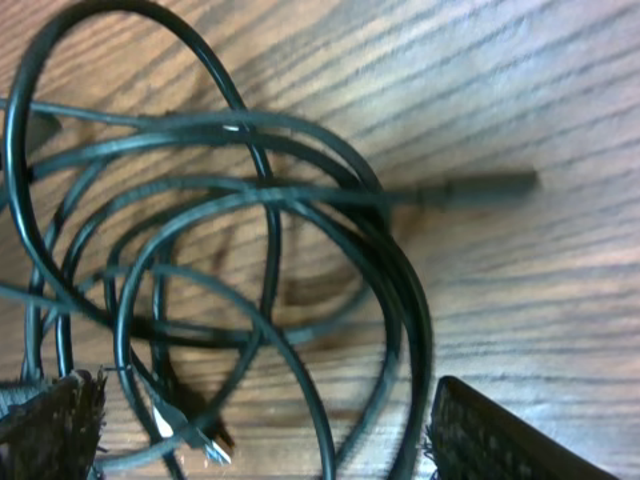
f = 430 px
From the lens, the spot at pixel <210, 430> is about 19.1 centimetres away.
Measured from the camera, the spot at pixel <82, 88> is 18.1 centimetres away.
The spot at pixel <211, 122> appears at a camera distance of 15.6 centimetres.
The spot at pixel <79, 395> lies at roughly 7.8 centimetres from the camera.
